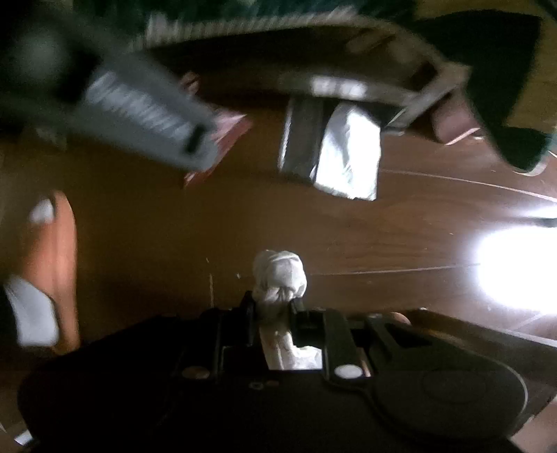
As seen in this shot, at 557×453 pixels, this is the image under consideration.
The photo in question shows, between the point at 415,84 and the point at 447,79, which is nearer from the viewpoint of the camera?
the point at 447,79

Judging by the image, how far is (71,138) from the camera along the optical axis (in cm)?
32.0

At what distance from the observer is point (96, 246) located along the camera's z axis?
31.5 centimetres

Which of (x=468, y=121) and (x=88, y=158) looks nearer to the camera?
(x=468, y=121)

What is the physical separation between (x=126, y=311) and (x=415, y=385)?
1.198 feet

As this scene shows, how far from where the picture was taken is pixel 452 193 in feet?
1.178

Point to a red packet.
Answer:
(223,139)

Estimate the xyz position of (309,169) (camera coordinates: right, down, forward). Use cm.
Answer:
(4.6, -9.0, 33.8)

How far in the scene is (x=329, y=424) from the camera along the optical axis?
0.040 m

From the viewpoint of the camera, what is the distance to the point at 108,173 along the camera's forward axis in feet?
1.055

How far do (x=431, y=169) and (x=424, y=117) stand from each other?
0.097 m

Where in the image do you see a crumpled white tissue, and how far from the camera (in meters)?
(279, 275), 0.124 meters

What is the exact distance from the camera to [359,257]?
1.109 ft

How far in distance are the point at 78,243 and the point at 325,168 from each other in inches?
15.05

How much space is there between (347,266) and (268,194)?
14.2cm

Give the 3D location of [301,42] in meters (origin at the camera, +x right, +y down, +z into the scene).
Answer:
(0.030, -0.218, 0.230)

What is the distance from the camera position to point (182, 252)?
1.063ft

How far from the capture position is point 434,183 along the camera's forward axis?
357mm

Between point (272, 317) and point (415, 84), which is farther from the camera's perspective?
point (415, 84)
